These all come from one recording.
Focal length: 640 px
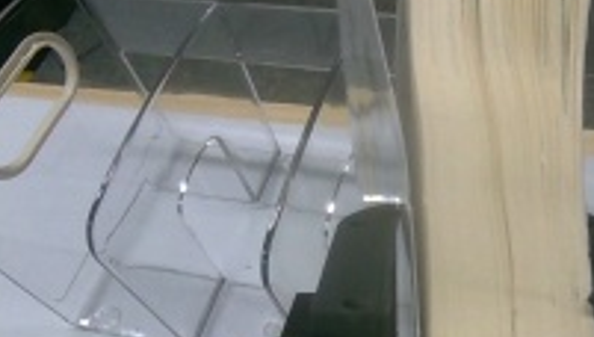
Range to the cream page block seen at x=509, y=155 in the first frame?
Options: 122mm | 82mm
82mm
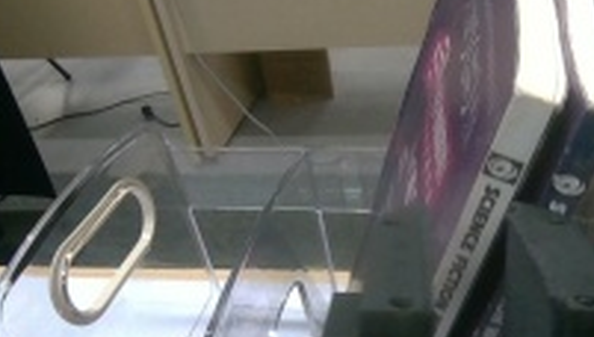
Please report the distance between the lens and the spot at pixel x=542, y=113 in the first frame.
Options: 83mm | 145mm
83mm
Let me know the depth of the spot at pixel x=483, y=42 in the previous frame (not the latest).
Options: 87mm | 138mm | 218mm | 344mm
87mm
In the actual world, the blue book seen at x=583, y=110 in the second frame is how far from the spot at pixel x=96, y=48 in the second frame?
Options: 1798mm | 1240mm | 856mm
1798mm
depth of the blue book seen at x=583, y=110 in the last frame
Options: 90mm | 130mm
90mm
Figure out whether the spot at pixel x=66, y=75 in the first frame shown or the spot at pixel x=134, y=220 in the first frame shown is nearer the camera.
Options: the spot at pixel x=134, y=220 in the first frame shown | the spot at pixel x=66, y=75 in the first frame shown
the spot at pixel x=134, y=220 in the first frame shown
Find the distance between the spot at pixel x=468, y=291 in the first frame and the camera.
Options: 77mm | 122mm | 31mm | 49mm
77mm
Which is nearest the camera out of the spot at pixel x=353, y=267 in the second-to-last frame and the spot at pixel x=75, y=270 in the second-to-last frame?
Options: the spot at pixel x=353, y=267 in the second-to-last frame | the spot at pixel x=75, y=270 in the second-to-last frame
the spot at pixel x=353, y=267 in the second-to-last frame
